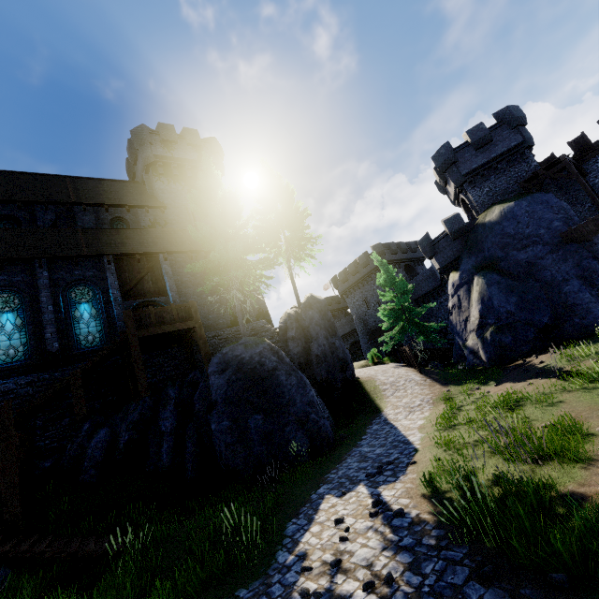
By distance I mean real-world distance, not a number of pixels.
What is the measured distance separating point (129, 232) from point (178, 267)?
428cm

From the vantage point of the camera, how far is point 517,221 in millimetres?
20594

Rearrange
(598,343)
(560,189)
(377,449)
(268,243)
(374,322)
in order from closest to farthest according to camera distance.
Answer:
1. (377,449)
2. (598,343)
3. (268,243)
4. (560,189)
5. (374,322)

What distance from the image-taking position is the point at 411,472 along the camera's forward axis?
820 cm

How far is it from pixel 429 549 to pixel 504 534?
1.19 metres

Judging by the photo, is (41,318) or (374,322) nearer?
(41,318)

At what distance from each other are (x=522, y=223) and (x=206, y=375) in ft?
73.1

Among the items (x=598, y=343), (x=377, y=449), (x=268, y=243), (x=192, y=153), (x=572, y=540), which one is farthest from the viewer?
(x=192, y=153)

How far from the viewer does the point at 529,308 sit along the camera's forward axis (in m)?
18.0

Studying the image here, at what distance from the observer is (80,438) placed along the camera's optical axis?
40.4 ft

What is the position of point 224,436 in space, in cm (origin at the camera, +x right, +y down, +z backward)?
(-346, 629, -1373)

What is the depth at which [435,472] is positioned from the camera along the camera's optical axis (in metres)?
7.63

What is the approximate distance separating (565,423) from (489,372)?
11202mm

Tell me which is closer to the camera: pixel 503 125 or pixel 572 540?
pixel 572 540

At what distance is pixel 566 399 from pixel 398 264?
119ft

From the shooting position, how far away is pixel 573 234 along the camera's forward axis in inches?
709

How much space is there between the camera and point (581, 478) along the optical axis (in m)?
5.23

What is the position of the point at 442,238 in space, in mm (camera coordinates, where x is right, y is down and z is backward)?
(12577, -5402, -26391)

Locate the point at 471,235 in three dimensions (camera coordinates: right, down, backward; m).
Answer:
(13.69, -5.11, -23.88)

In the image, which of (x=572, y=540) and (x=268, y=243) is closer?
(x=572, y=540)

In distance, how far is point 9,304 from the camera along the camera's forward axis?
14516mm

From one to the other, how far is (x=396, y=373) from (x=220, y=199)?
16.6 metres

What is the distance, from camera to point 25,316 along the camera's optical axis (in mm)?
14625
